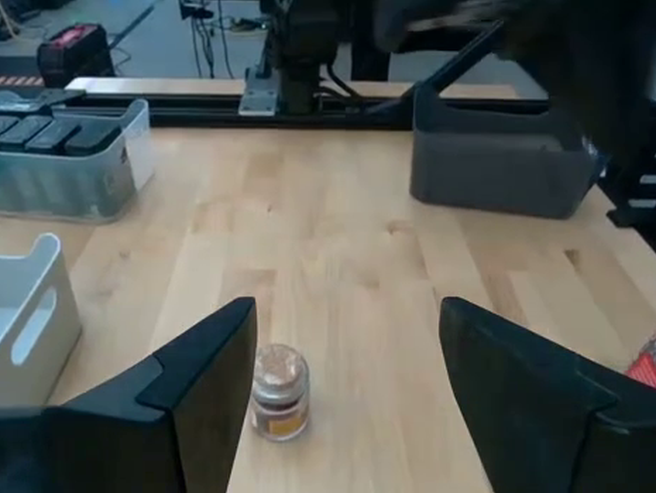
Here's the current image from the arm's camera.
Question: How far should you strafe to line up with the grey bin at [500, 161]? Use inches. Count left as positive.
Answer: -7.3

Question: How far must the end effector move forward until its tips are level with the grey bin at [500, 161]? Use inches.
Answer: 14.2

